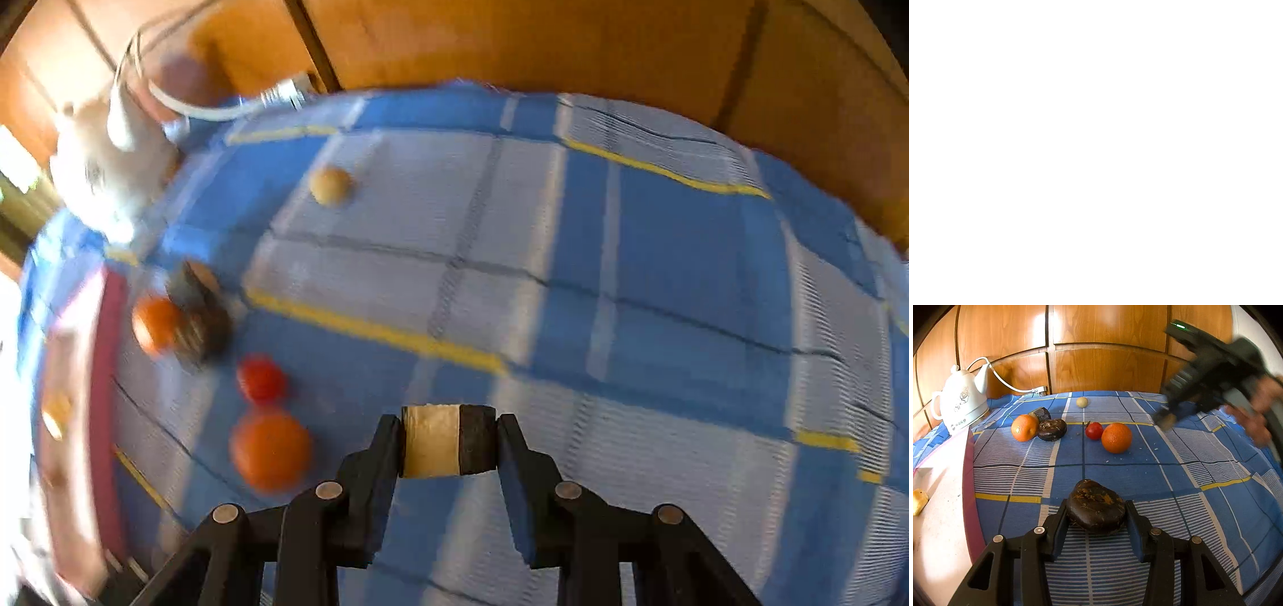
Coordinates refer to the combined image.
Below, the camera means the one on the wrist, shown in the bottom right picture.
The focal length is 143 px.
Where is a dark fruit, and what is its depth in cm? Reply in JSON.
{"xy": [1097, 509], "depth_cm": 9.3}
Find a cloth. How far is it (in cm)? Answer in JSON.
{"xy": [1144, 472], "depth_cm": 16.0}
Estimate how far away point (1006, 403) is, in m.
0.358
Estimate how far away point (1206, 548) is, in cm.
5.0
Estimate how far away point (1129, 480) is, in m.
0.150
